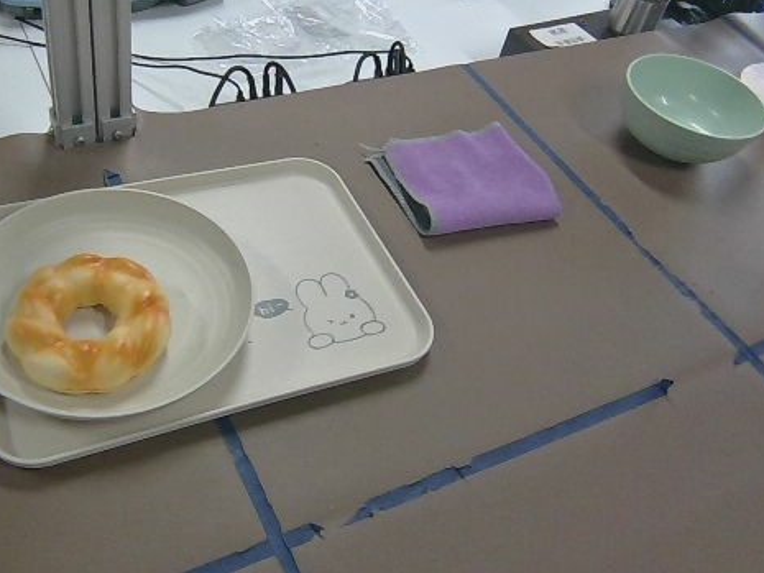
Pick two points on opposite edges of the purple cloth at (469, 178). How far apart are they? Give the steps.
Real size ~ 13.3 cm
Edges: (392, 189), (540, 169)
Size in pixels = sqrt((540 - 392)**2 + (189 - 169)**2) = 149 px
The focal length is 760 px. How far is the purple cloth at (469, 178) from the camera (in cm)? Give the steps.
Distance from the camera = focal length * real size / size in pixels = 760 * 13.3 / 149 = 67.8 cm
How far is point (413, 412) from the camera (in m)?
0.51
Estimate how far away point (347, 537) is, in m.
0.44
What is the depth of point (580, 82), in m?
0.82
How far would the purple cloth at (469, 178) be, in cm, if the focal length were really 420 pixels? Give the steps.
Distance from the camera = focal length * real size / size in pixels = 420 * 13.3 / 149 = 37.5 cm
